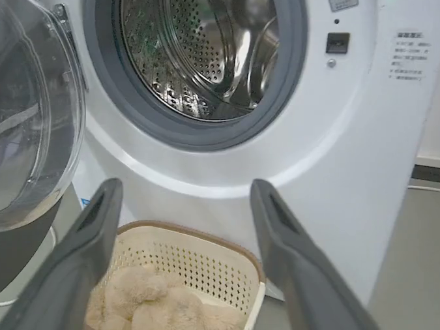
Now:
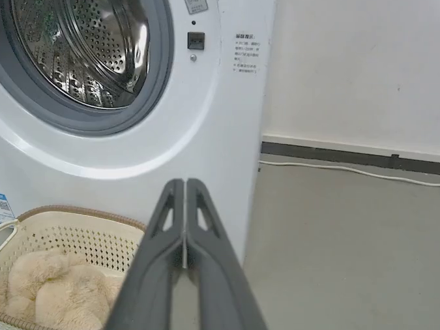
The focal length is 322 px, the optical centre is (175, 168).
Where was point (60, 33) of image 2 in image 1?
[159, 44]
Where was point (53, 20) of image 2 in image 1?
[153, 31]
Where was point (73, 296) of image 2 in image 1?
[172, 323]
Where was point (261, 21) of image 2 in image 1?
[435, 15]
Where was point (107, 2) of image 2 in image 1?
[209, 9]
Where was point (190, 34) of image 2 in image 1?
[331, 36]
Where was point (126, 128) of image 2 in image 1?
[239, 143]
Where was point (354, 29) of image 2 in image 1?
out of view
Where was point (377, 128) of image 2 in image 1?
out of view
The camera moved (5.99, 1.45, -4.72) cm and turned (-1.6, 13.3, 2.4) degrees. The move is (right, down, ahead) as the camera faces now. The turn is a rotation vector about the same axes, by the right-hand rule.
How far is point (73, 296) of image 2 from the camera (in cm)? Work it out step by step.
Same point in image 1: (172, 323)
Lens distortion: small
Corrected for the turn = (172, 323) rotated by (1.6, -13.3, -2.4) degrees = (103, 318)
Shift in x = 103 - 73 = 30 px
Pixels from centre = 103 - 175 = -72 px
Depth = (focal length · move right - pixels from centre · move ahead) / shift = (322 · 5.99 - (-72) · (-4.72)) / 30 = (1928.78 - 339.84) / 30 = 1588.94 / 30 = 53.0 cm
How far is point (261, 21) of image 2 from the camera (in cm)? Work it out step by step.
Same point in image 1: (435, 15)
Lens distortion: too large to triangulate
Depth ≈ 36.6 cm
